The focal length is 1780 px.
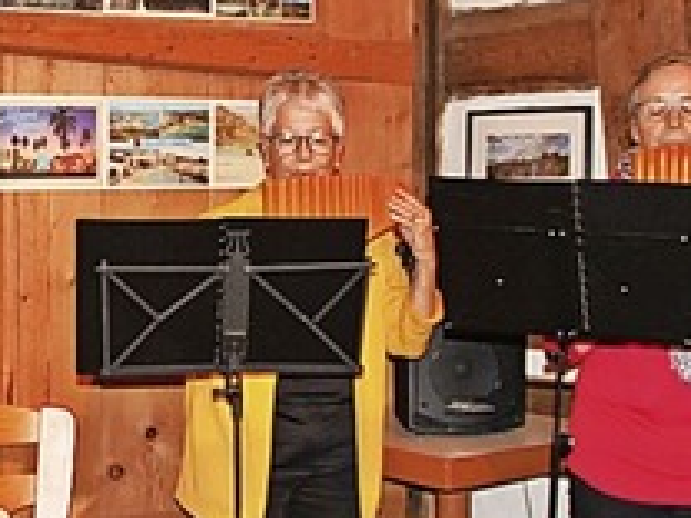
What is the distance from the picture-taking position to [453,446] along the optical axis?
190 inches

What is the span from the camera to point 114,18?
4952mm

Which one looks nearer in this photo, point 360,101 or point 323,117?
point 323,117

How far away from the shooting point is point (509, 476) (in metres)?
4.82

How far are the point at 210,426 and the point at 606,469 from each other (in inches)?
34.8

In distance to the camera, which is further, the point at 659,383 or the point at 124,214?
the point at 124,214

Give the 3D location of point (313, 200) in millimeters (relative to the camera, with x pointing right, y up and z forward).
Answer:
(-70, 126, 3889)

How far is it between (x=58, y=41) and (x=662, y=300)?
195 centimetres

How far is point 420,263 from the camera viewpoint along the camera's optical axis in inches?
160

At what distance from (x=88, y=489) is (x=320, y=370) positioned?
1468 millimetres

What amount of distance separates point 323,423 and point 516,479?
100 cm

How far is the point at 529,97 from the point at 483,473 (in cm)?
126

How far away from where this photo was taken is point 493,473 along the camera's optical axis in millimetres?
4762

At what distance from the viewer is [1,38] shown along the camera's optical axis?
4.74 meters

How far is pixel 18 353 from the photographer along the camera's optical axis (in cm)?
487

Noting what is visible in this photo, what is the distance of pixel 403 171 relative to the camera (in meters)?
5.60

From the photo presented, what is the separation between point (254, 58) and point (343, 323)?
161 centimetres

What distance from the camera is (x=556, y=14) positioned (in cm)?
529

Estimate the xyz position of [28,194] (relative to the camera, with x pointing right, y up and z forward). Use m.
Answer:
(-0.87, 0.18, 4.86)

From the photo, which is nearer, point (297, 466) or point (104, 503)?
point (297, 466)

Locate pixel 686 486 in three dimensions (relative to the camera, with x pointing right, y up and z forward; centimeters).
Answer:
(72, -48, 388)
